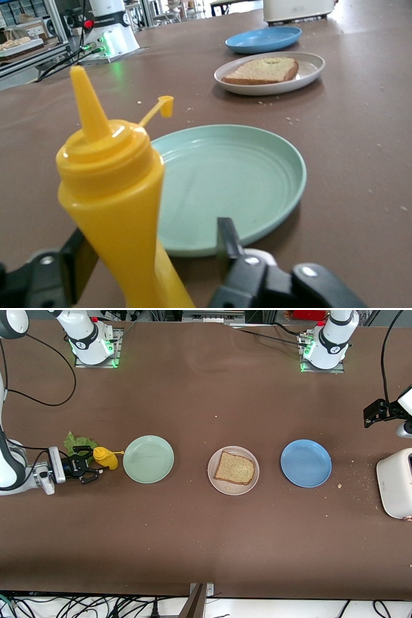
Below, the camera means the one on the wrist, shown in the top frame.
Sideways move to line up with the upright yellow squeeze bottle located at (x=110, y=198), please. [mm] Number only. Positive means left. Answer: +14
